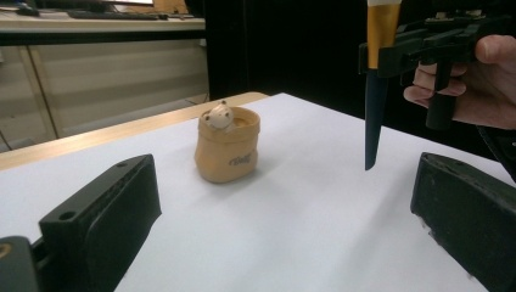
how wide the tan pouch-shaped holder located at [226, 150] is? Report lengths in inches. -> 2.8 in
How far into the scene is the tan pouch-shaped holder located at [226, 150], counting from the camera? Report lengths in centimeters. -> 30.9 cm
